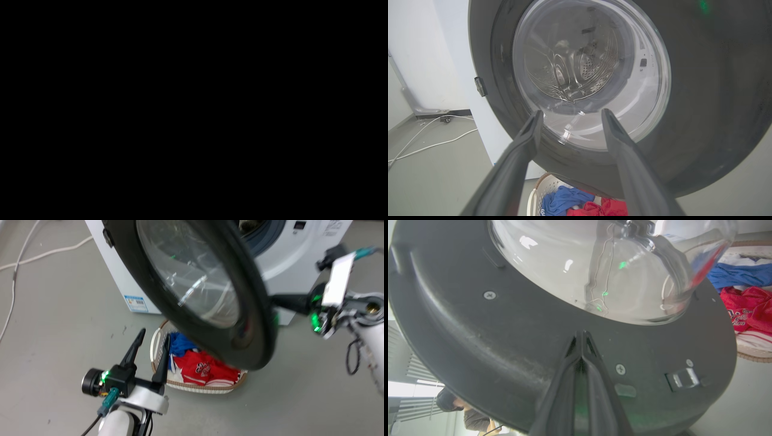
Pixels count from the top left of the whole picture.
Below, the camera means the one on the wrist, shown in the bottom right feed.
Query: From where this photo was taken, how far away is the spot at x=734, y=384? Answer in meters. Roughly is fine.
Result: 0.42
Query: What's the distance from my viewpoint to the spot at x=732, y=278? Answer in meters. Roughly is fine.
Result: 0.37
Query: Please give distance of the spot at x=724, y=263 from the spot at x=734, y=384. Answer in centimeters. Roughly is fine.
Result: 36
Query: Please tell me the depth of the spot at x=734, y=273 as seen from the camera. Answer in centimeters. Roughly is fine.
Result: 36
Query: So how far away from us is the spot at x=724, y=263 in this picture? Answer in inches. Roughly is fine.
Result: 15
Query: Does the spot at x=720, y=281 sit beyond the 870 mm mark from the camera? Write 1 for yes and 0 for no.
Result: 0
